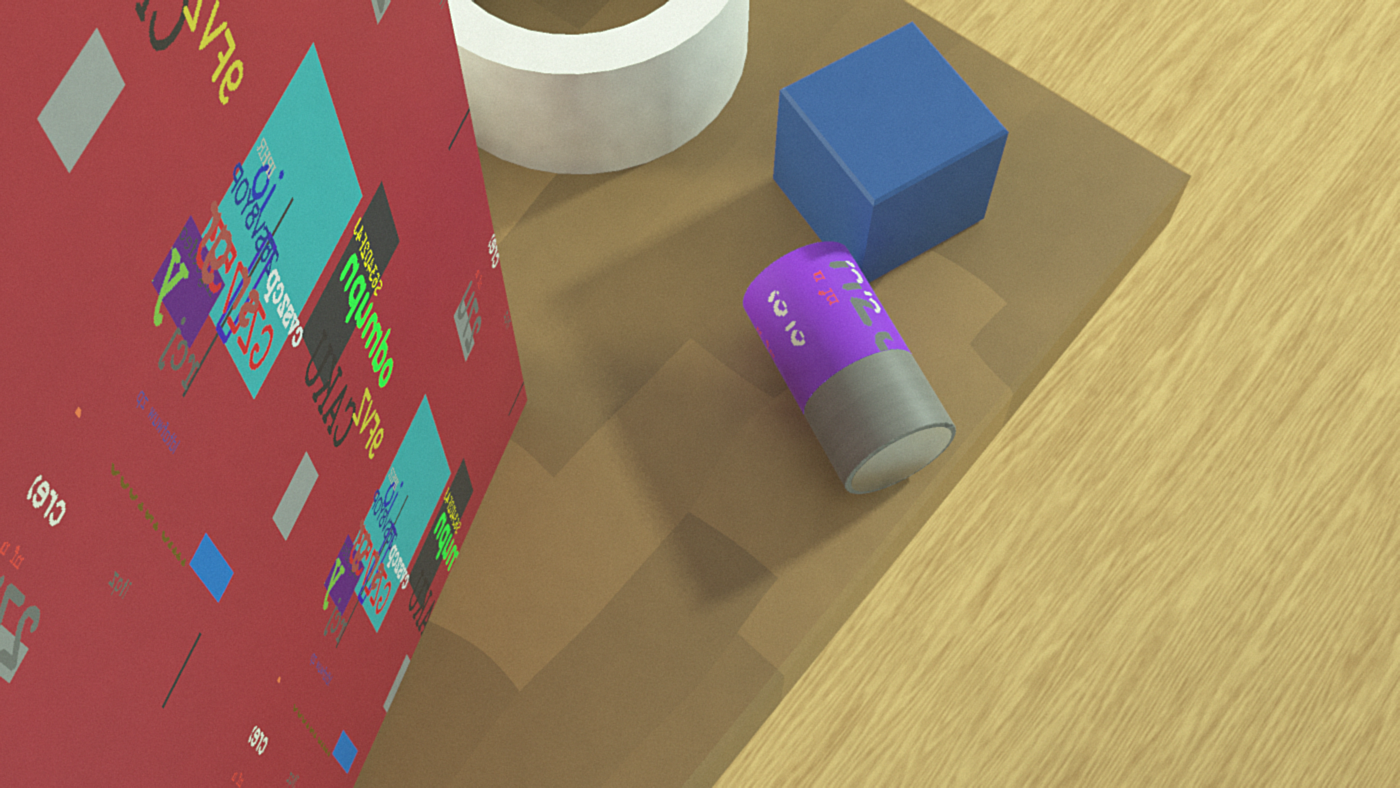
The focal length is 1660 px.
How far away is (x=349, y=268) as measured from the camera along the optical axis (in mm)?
304

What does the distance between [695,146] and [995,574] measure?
2.776ft

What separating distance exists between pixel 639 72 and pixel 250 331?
21.0 centimetres

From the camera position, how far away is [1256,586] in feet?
4.203

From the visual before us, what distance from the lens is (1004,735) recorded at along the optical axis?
4.027 ft

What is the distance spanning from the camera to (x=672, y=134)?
491 mm

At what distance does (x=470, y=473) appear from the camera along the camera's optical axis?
42.6 centimetres

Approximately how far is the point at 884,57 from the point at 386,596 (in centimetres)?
20.0

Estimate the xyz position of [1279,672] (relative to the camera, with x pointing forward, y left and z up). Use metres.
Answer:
(1.250, -0.437, -0.210)

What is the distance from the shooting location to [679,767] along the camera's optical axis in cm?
41.4

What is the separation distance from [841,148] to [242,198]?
0.223m

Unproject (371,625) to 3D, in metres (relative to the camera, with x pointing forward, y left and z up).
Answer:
(0.384, 0.076, -0.054)

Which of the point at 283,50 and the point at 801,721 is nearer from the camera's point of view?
the point at 283,50

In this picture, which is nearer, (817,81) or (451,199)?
(451,199)

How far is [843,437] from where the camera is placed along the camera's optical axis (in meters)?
0.427

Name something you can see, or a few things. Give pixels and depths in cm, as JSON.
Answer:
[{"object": "battery", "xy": [847, 367], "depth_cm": 42.9}]

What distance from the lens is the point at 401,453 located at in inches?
14.43
